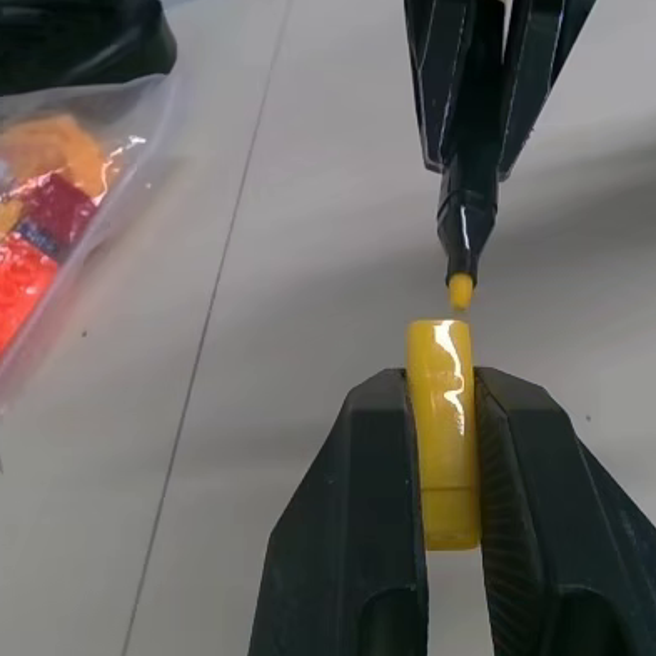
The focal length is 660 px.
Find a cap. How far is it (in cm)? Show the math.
Position in the image: (444, 421)
Opposite edges: (437, 320), (448, 550)
Size in the image = √((448 − 437)² + (550 − 320)²) = 230 px
True size ≈ 3.2 cm
Depth = focal length × true size ÷ size in the image = 660 × 3.2 ÷ 230 = 9.2 cm
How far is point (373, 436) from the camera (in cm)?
7.6
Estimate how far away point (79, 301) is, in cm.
35.2
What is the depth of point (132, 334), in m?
0.320
